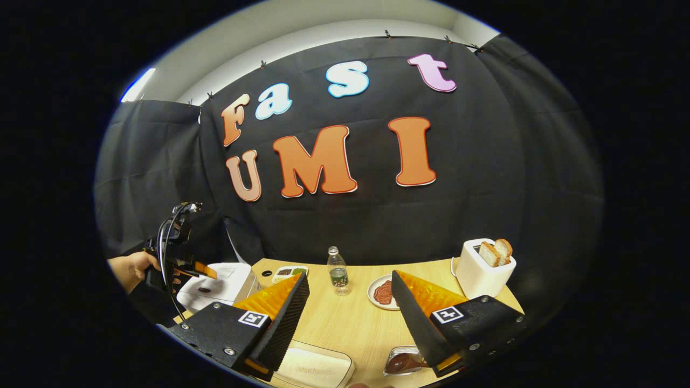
Which of the wooden table at (345, 323) and the spot at (322, 141) is at the greater distance from the camera? The spot at (322, 141).
Give the depth of the spot at (351, 280) relative to the camera. I need it in metres. About 0.602 m.
If I drew a straight line from the wooden table at (345, 323) to the spot at (471, 278), how long would it be? I need it in metres. About 0.388 m.
